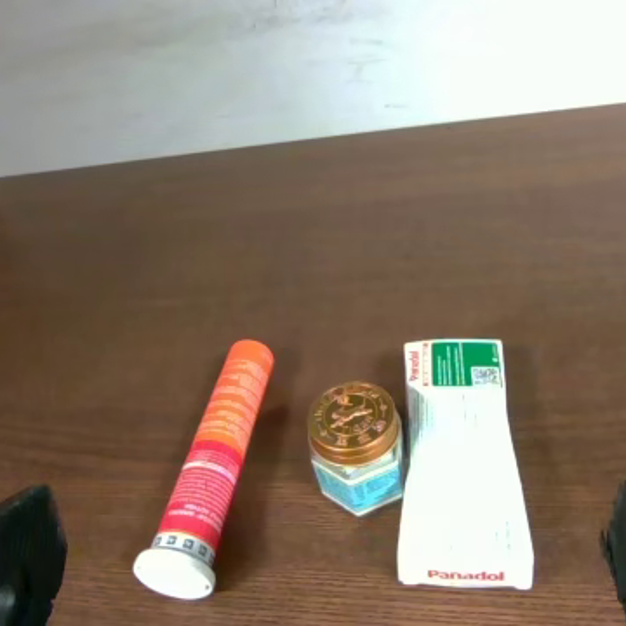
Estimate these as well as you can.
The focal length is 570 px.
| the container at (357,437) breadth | 4cm |
